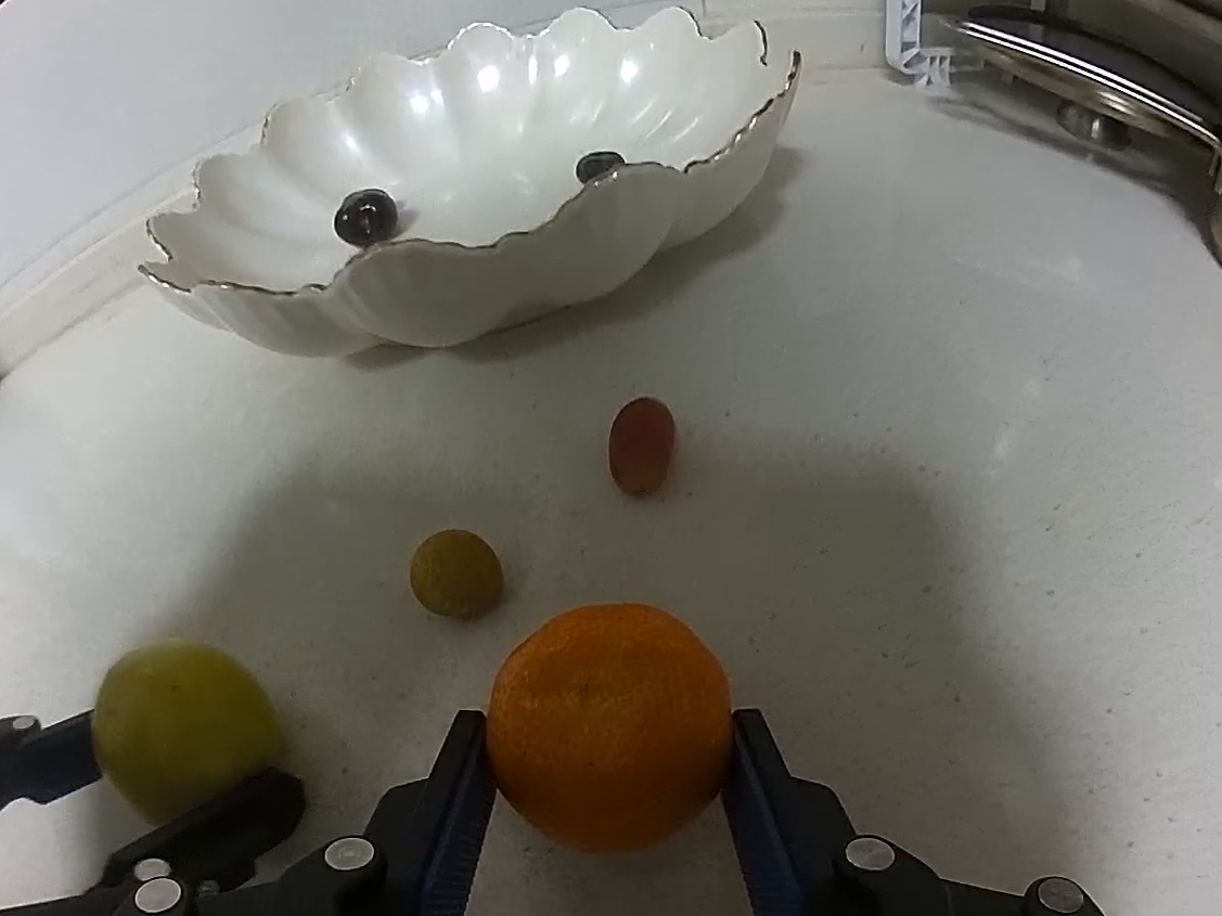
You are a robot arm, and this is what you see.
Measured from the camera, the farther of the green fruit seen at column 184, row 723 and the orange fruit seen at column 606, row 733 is the green fruit.
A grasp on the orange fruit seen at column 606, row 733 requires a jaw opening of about 41 mm.
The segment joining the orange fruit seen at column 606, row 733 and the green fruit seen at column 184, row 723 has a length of 97 mm.
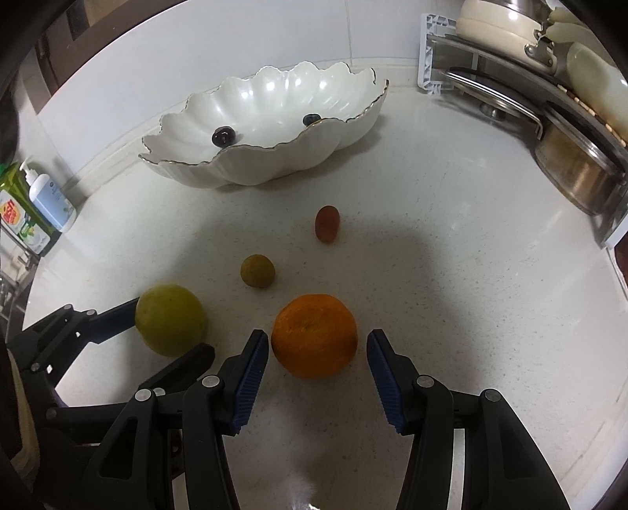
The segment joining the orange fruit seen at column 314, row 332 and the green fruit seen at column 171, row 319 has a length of 85 mm.
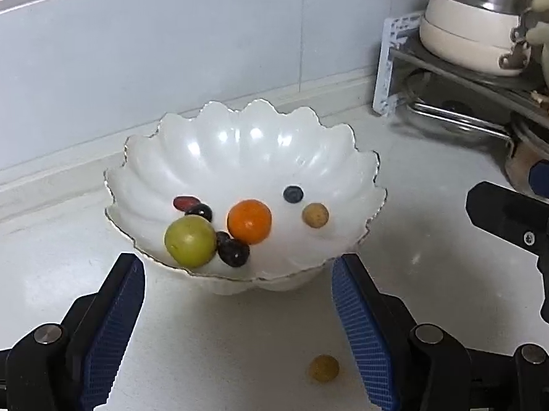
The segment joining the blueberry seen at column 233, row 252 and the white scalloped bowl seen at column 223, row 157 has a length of 166 mm.
